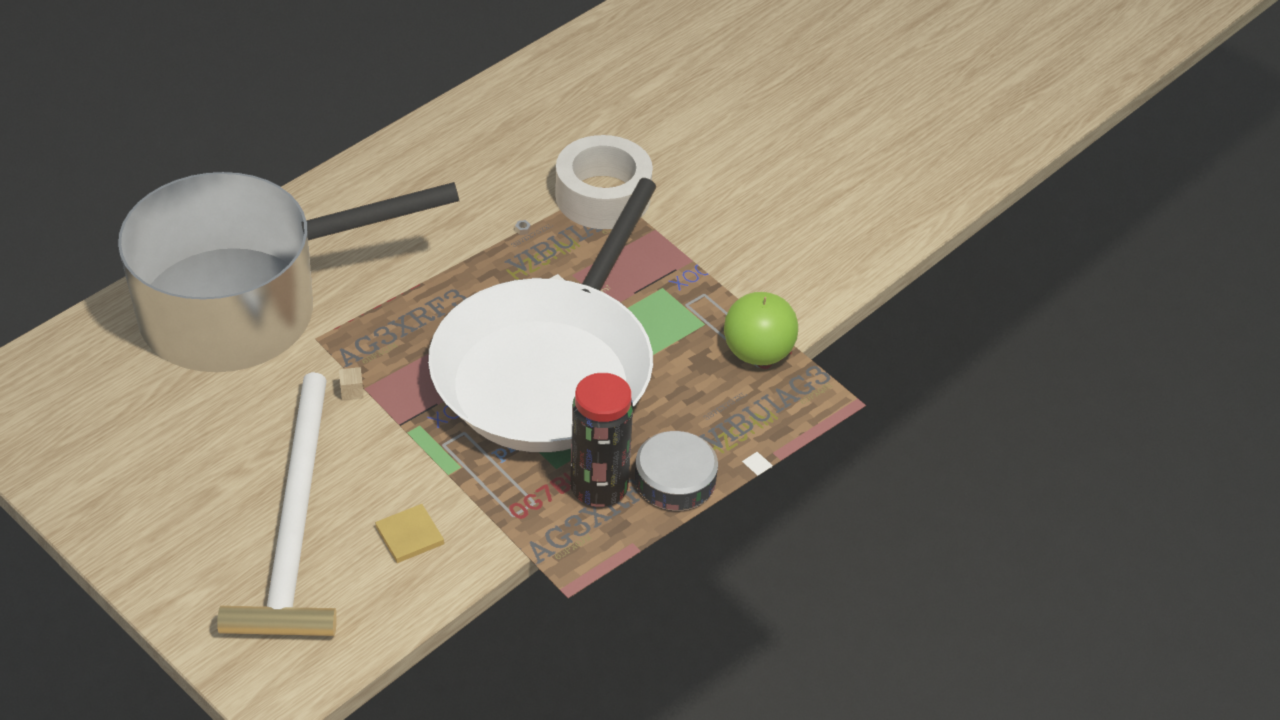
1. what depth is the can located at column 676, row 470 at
2.0 meters.
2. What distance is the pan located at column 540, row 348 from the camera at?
2.1 meters.
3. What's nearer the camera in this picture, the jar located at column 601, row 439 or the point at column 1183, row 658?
The jar located at column 601, row 439.
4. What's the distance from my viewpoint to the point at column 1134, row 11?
2.6 meters.
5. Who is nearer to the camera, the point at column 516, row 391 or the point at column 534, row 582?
The point at column 516, row 391.
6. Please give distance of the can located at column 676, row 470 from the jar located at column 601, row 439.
0.1 meters.
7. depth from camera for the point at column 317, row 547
1.9 meters.
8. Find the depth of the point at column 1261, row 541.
2.9 meters.
